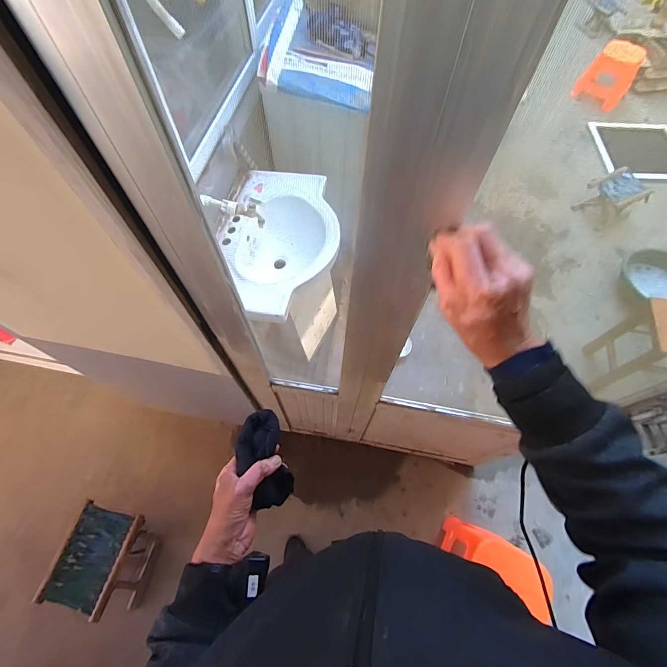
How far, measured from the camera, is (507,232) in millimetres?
2114

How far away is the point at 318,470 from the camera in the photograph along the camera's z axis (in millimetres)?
1533

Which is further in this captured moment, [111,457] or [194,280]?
[111,457]

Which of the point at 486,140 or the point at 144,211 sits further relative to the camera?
the point at 144,211

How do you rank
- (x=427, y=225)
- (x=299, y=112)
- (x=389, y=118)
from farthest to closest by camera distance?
1. (x=299, y=112)
2. (x=427, y=225)
3. (x=389, y=118)

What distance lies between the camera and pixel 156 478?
151.4 centimetres

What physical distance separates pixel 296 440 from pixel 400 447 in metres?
0.457

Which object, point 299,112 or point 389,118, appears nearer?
point 389,118

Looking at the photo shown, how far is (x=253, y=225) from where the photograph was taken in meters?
1.248

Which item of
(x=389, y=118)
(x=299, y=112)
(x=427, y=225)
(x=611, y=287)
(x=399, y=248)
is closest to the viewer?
(x=389, y=118)

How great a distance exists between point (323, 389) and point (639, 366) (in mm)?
1365

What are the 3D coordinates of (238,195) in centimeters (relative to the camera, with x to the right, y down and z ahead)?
(-35.4, -51.6, 132.4)

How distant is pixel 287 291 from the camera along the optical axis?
1.121m

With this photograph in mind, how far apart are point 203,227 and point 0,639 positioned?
5.822ft

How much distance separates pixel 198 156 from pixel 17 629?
70.33 inches

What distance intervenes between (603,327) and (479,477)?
1033 mm

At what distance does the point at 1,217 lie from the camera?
21.20 inches

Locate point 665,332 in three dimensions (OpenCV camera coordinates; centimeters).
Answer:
(127.7, -0.3, 136.4)

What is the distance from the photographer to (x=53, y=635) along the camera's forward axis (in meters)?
1.301

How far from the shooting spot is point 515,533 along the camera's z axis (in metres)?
1.454

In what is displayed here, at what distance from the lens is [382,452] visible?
1.551m

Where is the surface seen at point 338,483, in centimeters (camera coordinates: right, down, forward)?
(2.0, 64.0, 151.2)

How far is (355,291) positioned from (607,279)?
2.075 m
